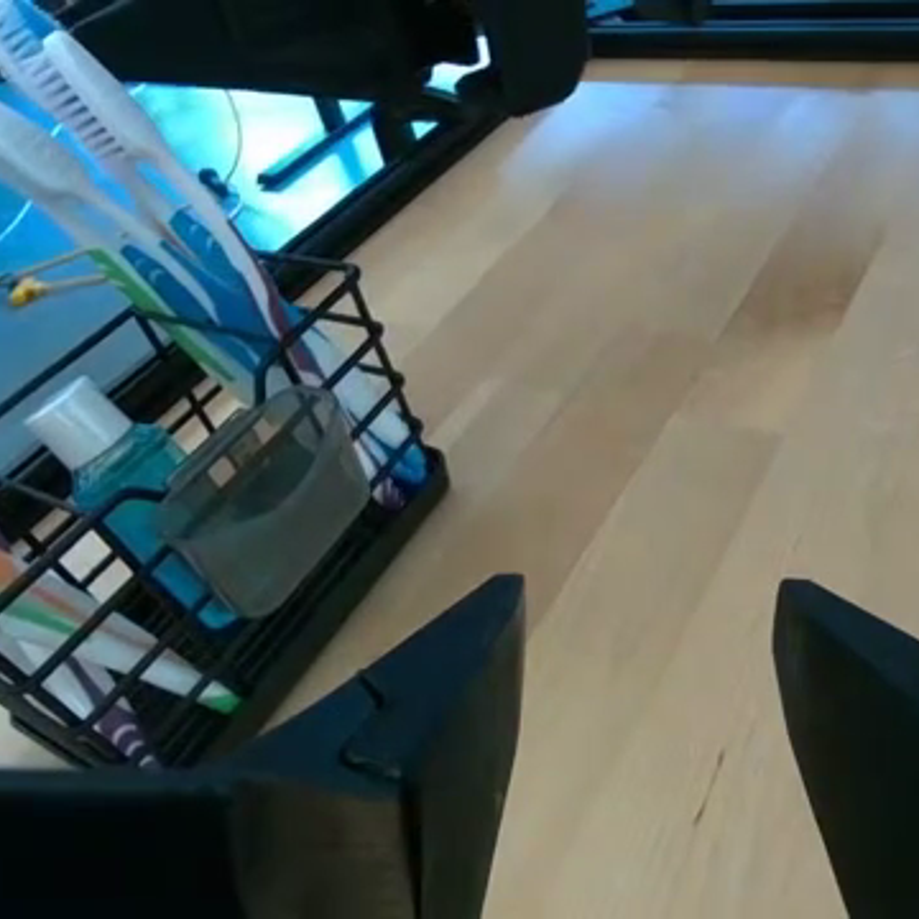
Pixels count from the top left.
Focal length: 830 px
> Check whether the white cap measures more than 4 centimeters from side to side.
No
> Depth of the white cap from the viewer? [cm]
Roughly 25.0 centimeters
